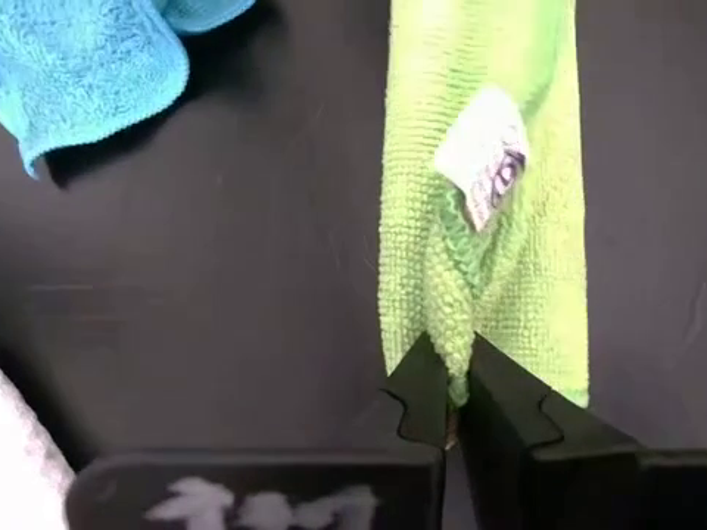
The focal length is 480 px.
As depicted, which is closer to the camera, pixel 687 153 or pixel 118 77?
pixel 687 153

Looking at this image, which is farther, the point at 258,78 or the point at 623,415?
the point at 258,78

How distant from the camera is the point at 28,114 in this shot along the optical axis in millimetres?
211

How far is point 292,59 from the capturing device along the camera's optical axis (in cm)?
19.9

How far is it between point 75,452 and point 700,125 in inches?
10.45

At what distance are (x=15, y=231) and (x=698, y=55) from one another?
283 mm

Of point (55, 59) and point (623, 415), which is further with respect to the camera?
point (55, 59)

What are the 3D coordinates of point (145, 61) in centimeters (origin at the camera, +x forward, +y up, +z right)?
(20.1, 8.3, -8.4)

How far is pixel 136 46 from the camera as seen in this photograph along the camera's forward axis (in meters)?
0.202

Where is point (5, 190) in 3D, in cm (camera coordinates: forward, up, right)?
(22.3, 3.3, -15.2)

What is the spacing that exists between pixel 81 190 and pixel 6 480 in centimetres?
11.6

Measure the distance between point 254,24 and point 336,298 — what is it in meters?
0.123

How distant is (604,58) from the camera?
166mm

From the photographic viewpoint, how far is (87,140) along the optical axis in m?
0.203

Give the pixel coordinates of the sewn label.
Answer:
(485, 159)

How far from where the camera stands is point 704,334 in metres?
0.145

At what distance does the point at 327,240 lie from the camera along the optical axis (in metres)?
0.184

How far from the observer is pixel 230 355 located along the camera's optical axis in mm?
187
